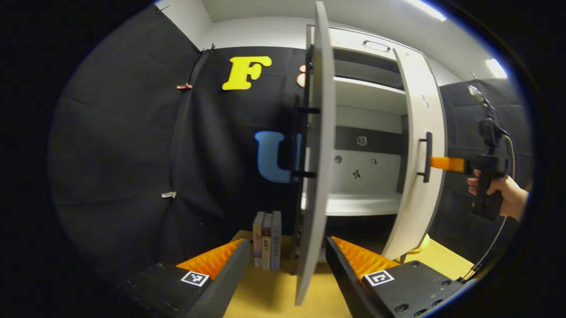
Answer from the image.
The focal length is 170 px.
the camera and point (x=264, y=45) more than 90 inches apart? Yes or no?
No.

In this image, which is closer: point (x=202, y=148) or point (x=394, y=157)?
Point (x=394, y=157).

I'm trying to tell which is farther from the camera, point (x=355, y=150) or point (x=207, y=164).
Point (x=207, y=164).

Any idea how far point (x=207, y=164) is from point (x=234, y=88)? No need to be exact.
21 inches.

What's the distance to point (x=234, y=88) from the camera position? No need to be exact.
35 inches.

